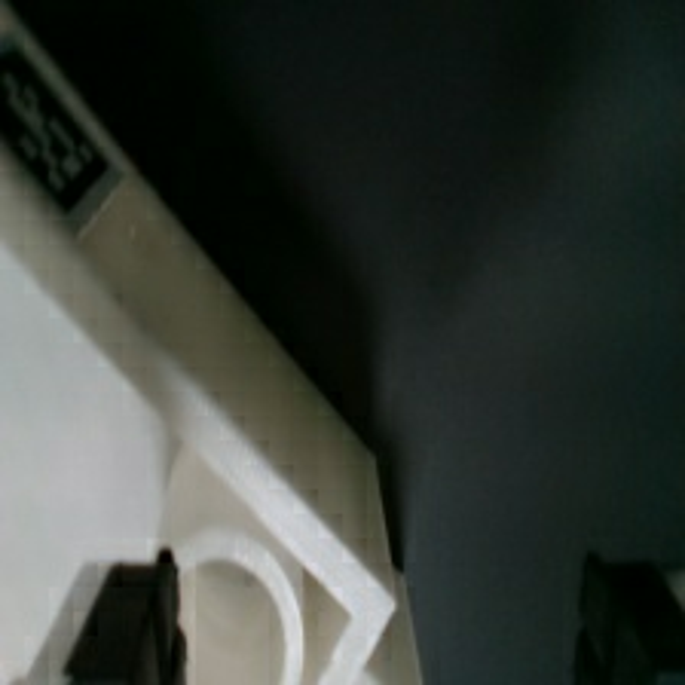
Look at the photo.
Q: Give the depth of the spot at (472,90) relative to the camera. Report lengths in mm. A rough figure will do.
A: I'd estimate 106 mm.
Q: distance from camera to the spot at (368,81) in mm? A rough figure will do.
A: 104 mm from the camera.
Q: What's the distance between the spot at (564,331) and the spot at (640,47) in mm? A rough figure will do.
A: roughly 40 mm
